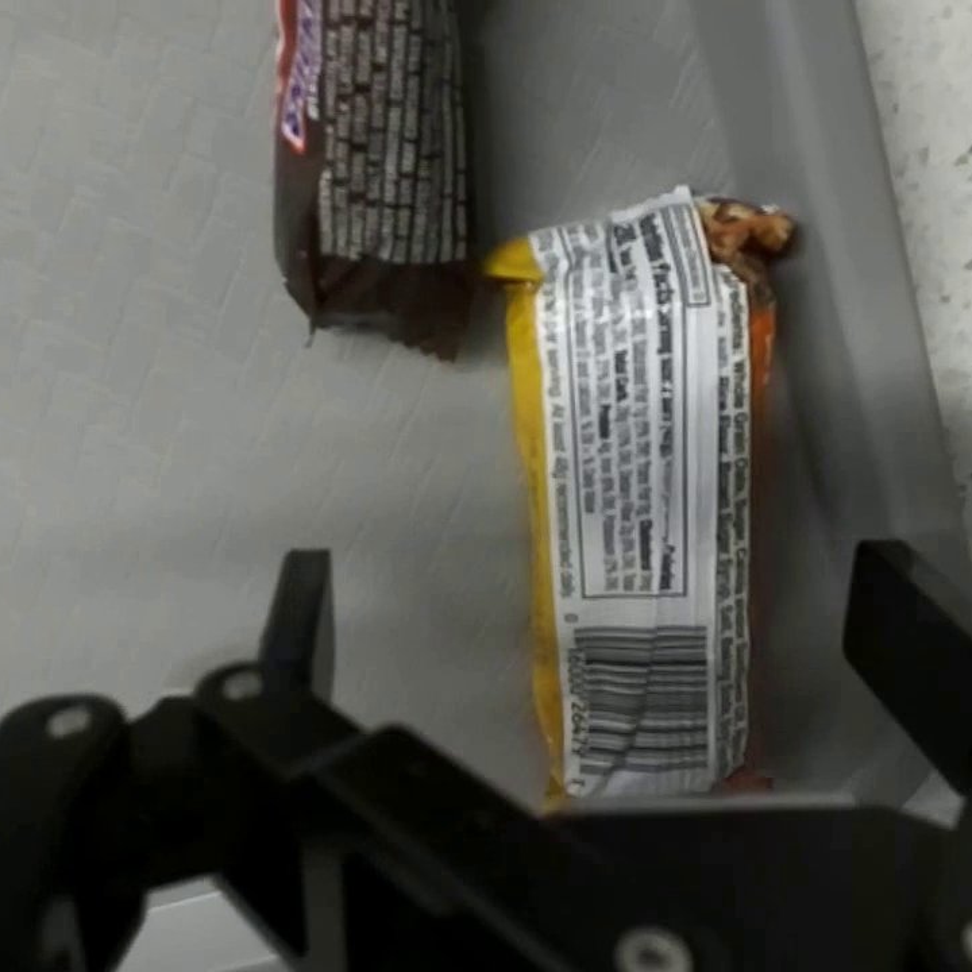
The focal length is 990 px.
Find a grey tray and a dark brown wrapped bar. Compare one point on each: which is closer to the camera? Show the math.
Grey tray: at (6, 407), depth ~ 19.7 cm
Dark brown wrapped bar: at (392, 147), depth ~ 14.6 cm
Comparison: 14.6 < 19.7
Closer to the camera: dark brown wrapped bar
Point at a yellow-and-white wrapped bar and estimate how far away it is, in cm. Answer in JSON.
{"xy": [640, 488], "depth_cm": 16.3}
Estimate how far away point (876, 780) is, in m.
0.198
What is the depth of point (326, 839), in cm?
9.2
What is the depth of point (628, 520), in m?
0.166
